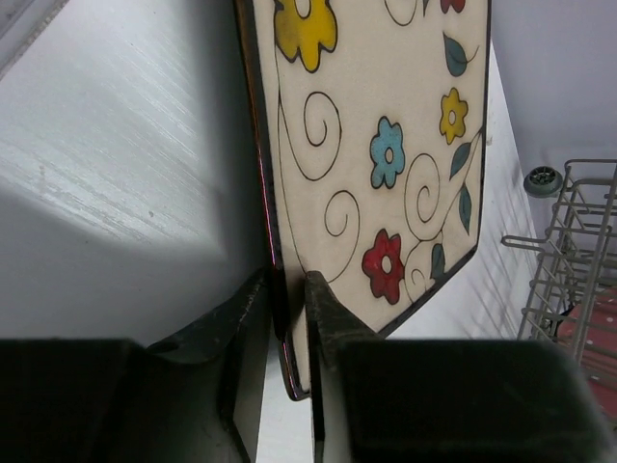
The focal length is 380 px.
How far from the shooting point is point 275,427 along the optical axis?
17.0cm

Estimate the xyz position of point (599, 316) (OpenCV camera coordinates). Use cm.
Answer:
(43.9, 12.0, 55.1)

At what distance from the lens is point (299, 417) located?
18.1cm

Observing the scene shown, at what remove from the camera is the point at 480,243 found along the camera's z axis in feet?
1.156

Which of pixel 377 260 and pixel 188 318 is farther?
pixel 377 260

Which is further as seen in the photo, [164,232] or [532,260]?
[532,260]

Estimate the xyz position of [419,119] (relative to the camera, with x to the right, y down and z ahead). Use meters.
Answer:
(0.064, -0.062, 0.203)

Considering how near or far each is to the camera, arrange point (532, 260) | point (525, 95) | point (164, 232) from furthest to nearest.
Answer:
point (532, 260)
point (525, 95)
point (164, 232)

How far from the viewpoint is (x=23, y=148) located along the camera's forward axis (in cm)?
8.9

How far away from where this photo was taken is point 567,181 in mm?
395

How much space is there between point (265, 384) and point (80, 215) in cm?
10.1

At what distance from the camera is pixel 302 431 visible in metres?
0.184

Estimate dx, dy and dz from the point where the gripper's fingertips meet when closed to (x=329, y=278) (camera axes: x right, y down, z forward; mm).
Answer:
(17, 1, 10)

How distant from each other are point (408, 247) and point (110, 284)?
150 millimetres

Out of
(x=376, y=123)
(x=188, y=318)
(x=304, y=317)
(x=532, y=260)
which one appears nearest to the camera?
(x=188, y=318)

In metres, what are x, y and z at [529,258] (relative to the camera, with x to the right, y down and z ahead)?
(0.314, 0.033, 0.515)

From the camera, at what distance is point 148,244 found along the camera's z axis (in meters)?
0.115

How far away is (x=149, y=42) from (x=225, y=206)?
5.5cm

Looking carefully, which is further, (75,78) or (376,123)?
(376,123)

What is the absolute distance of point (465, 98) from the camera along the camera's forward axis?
240 mm

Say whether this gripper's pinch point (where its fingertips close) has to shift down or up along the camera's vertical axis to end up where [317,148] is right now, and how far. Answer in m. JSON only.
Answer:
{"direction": "up", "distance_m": 0.050}

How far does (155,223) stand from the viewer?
115 millimetres

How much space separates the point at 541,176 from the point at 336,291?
34.6 cm

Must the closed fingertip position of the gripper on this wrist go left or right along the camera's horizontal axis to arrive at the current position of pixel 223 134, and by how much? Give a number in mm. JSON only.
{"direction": "left", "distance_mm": 21}

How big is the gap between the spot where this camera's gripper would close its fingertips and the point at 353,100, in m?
0.079
